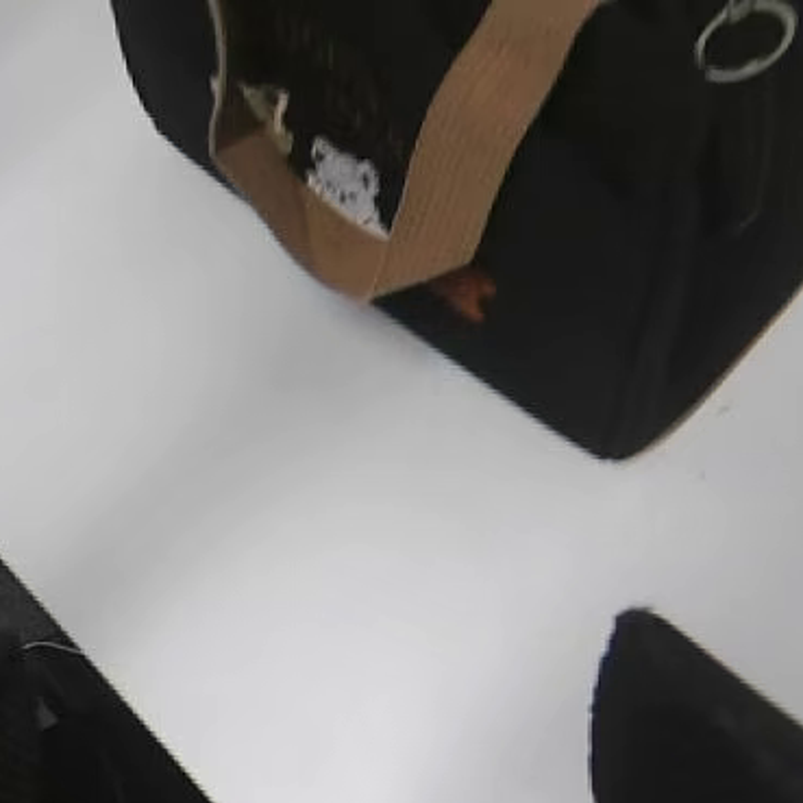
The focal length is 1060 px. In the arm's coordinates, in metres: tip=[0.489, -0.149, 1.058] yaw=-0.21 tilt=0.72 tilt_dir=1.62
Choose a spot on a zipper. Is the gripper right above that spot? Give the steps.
Zipper: pixel (740, 35)
Going straight down, the gripper lands at: (471, 748)
Gap right in the picture ≈ 0.082 m
Gap up in the picture ≈ 0.166 m
Picture right, in the arm's axes = (cos(yaw), sin(yaw)) = (cos(-0.21), sin(-0.21)) = (0.978, -0.208)
Picture up, in the arm's axes = (-sin(yaw), cos(yaw)) = (0.208, 0.978)
Move = gap right × picture right + gap up × picture up = 0.082 × (0.978, -0.208) + 0.166 × (0.208, 0.978) = (0.115, 0.145) m
New position = tip + move = (0.489, -0.149) + (0.115, 0.145) = (0.604, -0.004) m
Distance to move = √(0.115² + 0.145²) = 0.185 m
Lined up (within 0.02 m)? 0.185 ≥ 0.02, so no
